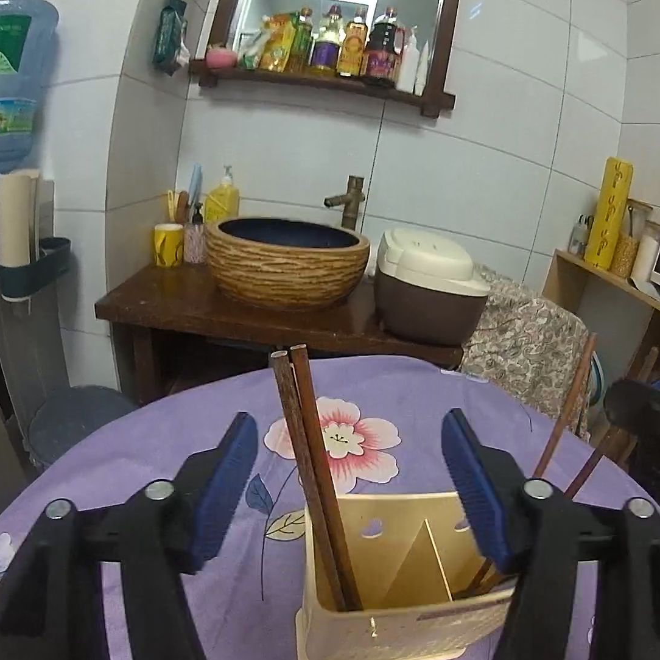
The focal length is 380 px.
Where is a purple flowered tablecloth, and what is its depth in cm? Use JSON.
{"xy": [154, 460], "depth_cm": 33.8}
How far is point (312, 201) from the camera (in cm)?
106.2
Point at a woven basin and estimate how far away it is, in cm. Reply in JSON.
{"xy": [287, 259], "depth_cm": 68.7}
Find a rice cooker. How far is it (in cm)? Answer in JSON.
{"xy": [431, 290], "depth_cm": 66.5}
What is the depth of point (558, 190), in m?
1.084
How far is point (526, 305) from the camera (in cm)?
77.0
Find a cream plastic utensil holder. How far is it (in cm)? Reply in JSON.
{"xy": [403, 618], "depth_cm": 12.6}
